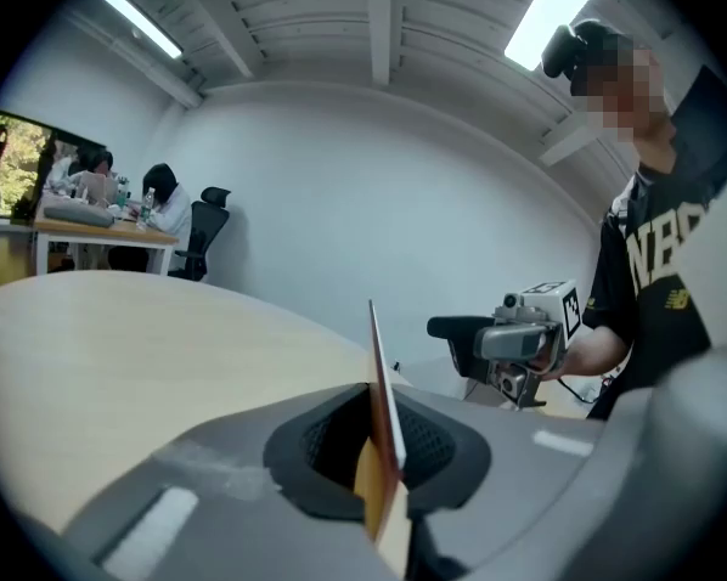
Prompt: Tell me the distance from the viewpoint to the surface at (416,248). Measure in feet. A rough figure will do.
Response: about 4 feet

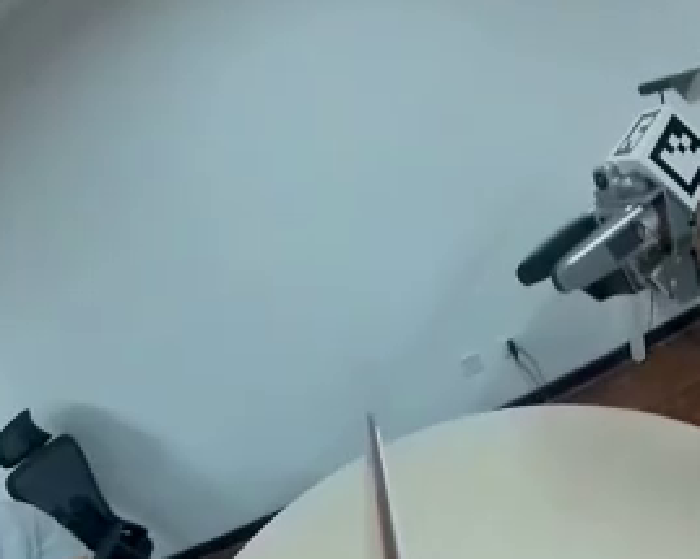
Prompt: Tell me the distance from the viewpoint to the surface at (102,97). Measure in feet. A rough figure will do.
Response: about 4 feet

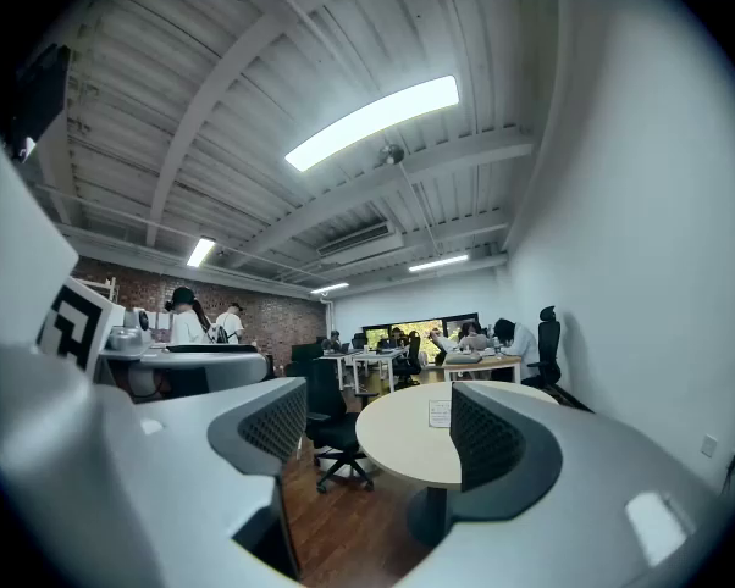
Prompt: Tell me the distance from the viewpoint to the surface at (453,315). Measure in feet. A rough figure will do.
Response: about 14 feet

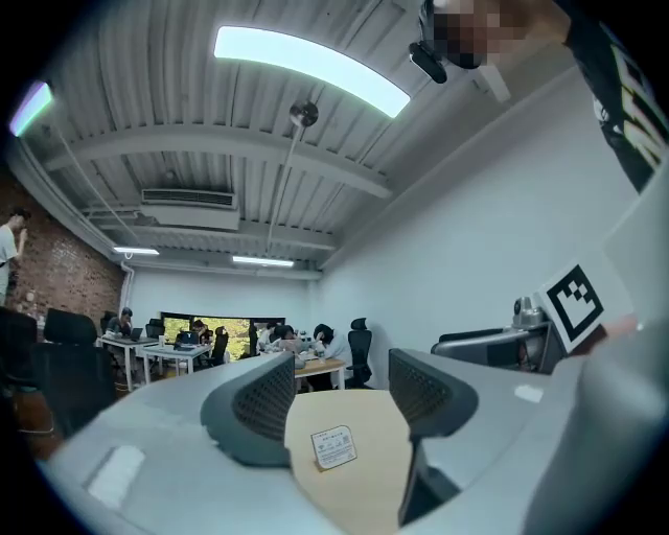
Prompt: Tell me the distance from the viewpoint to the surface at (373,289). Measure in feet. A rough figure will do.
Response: about 7 feet

